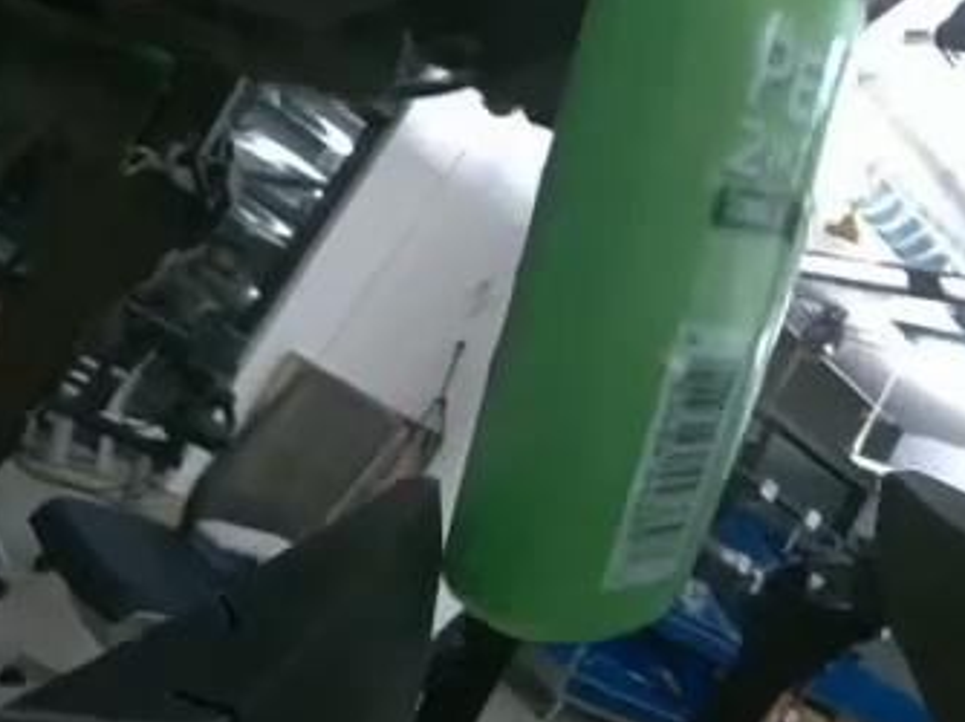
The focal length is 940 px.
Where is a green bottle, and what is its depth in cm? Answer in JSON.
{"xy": [726, 10], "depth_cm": 9.0}
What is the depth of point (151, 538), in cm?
237.2
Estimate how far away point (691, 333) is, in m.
0.098
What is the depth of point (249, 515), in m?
2.312
